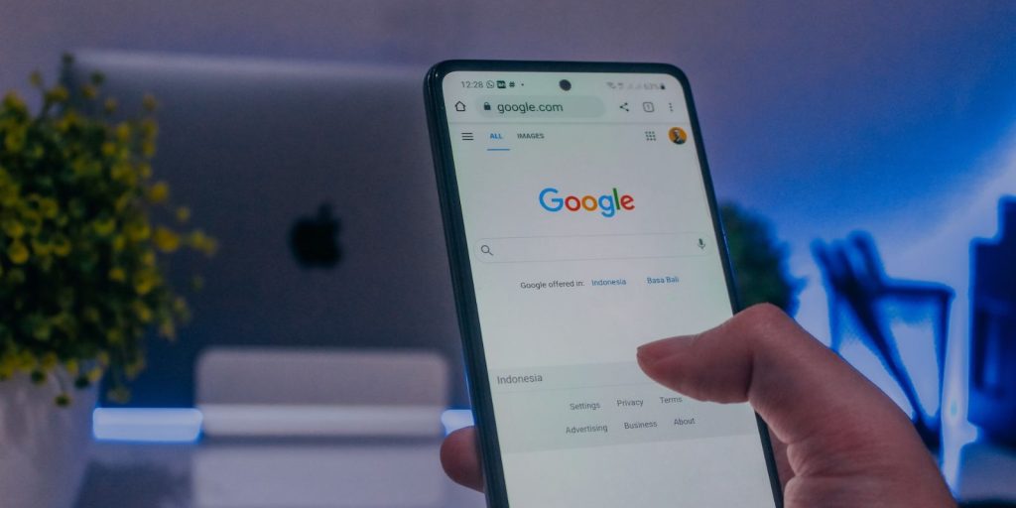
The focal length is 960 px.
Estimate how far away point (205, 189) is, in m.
0.564
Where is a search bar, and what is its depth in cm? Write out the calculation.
Location: (591, 247)
Edges: (473, 251), (711, 245)
Apparent size = sqrt((711 - 473)**2 + (251 - 245)**2) = 238 px
Actual size ~ 6.7 cm
Distance = focal length * actual size / apparent size = 960 * 6.7 / 238 = 27.0 cm
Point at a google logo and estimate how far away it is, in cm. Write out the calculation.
Location: (586, 202)
Edges: (540, 200), (634, 204)
Apparent size = sqrt((634 - 540)**2 + (204 - 200)**2) = 94 px
Actual size ~ 2.7 cm
Distance = focal length * actual size / apparent size = 960 * 2.7 / 94 = 27.6 cm
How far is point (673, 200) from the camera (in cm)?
27.9
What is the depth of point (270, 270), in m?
0.567
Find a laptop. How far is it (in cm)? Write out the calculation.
Location: (294, 209)
Edges: (157, 54), (452, 405)
Apparent size = sqrt((452 - 157)**2 + (405 - 54)**2) = 459 px
Actual size ~ 27.6 cm
Distance = focal length * actual size / apparent size = 960 * 27.6 / 459 = 57.7 cm
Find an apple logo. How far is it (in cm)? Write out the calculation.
Location: (316, 239)
Edges: (314, 267), (322, 203)
Apparent size = sqrt((322 - 314)**2 + (267 - 203)**2) = 64 px
Actual size ~ 3.9 cm
Distance = focal length * actual size / apparent size = 960 * 3.9 / 64 = 58.5 cm
